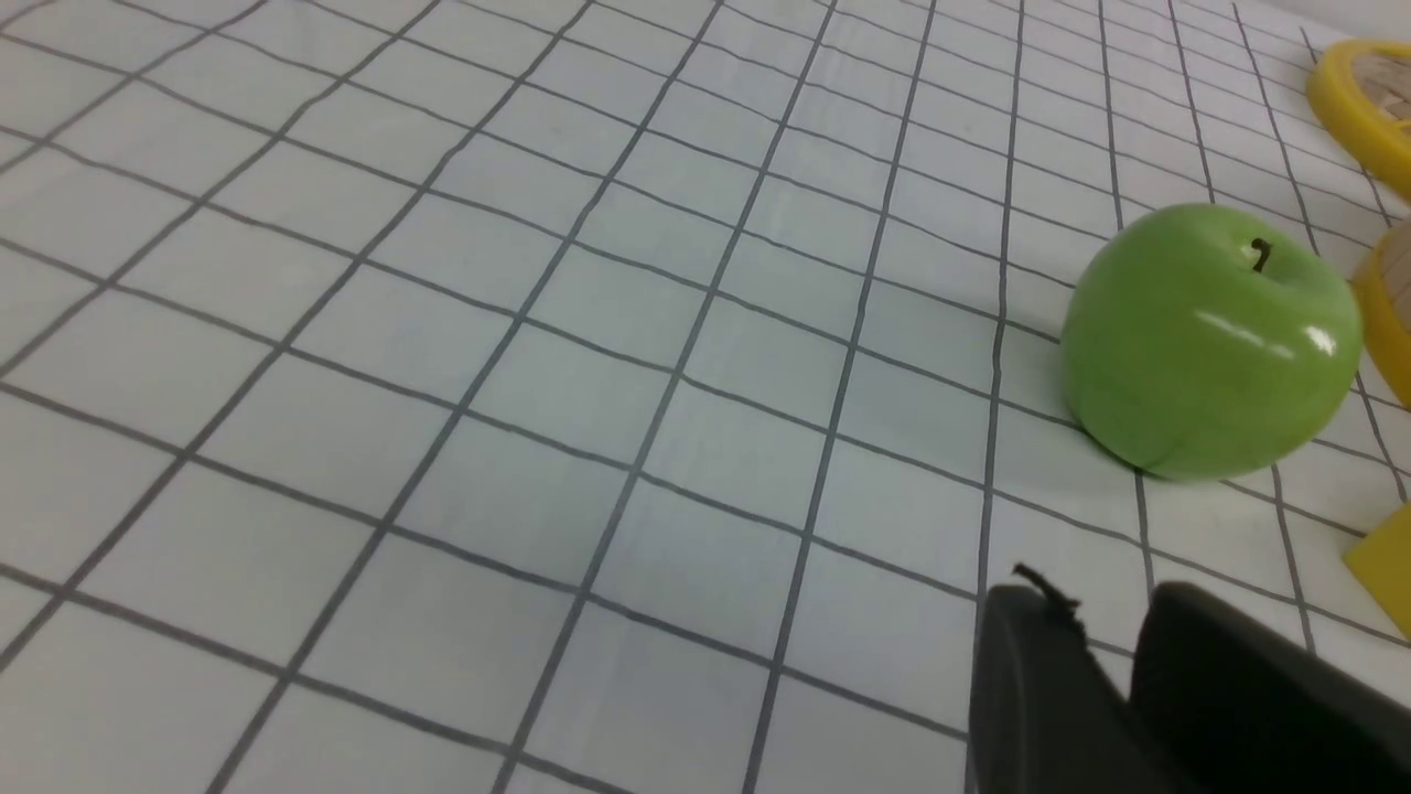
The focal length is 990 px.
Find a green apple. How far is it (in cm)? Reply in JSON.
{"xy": [1207, 342], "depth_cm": 27.2}
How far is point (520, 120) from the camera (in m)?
0.35
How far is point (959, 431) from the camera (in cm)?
30.4
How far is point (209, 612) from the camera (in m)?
0.21
